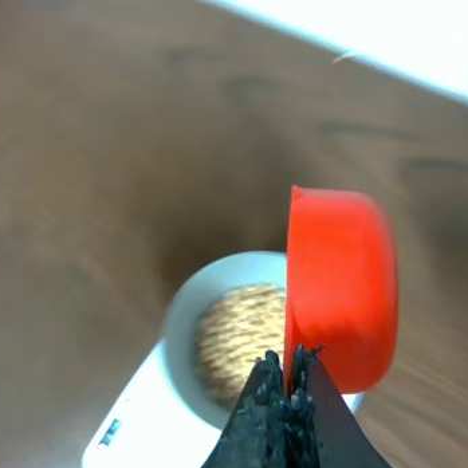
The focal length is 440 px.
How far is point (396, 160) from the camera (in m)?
0.42
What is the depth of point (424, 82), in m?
0.45
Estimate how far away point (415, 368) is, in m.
0.35
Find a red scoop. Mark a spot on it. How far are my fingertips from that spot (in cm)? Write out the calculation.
Where the fingertips would meet: pixel (275, 398), depth ≈ 9.5 cm
Red scoop: pixel (341, 290), depth ≈ 10.9 cm
Forward = object depth - fingertip depth = 10.9 - 9.5 = 1.4 cm
Right of the fingertips ≈ 1.7 cm
Down from the fingertips ≈ -2.2 cm
Distance = √(forward² + right² + down²) = √(1.4² + 1.7² + (-2.2)²) = 3.1 cm
